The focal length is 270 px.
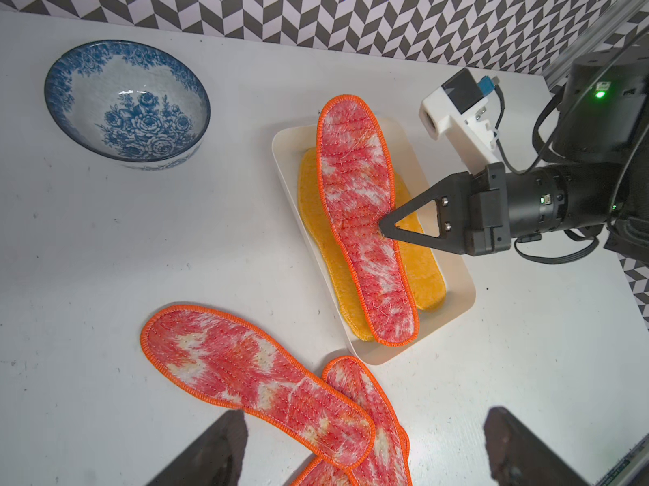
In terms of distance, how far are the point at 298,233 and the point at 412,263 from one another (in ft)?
0.53

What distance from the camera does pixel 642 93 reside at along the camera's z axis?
0.17 m

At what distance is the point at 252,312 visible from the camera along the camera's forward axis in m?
0.31

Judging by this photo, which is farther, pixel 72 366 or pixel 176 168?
pixel 176 168

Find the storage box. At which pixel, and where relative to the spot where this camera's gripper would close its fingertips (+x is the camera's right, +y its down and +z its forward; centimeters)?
(285, 177), offset (-5.6, -13.3, 26.8)

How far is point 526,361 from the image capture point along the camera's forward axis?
386 millimetres

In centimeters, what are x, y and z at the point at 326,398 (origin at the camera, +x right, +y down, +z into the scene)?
(0.3, 15.9, 29.0)

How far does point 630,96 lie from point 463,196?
0.12 meters

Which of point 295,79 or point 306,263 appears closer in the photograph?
point 306,263

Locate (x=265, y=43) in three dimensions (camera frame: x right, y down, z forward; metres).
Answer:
(-0.086, -0.279, 0.432)

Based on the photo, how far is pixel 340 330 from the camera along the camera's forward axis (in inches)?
12.77

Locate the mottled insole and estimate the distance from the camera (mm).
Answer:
(360,219), 286 mm

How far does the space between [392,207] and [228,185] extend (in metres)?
0.20

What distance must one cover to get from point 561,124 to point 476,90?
0.07 meters

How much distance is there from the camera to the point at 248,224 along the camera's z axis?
1.106 feet

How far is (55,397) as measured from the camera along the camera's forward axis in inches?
9.89

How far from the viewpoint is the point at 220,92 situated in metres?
0.38

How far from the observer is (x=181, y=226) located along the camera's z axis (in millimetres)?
317

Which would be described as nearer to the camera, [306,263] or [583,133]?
[583,133]
